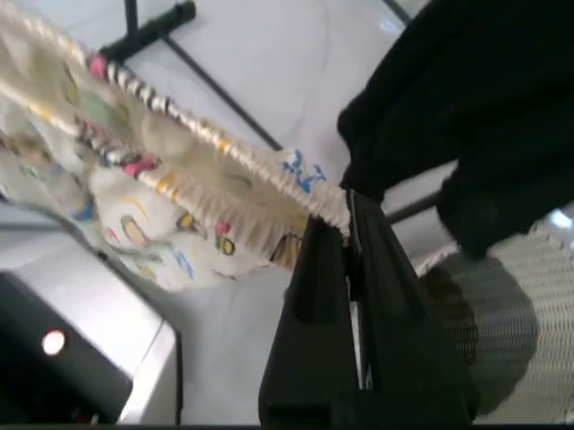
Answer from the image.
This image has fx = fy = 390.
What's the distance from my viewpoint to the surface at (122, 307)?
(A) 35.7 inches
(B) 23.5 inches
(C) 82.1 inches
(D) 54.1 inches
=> (B) 23.5 inches
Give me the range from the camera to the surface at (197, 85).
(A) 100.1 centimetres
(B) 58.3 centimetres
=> (A) 100.1 centimetres
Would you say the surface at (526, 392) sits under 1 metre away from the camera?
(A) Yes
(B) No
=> (A) Yes
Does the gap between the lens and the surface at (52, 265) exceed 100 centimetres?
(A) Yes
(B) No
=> (B) No
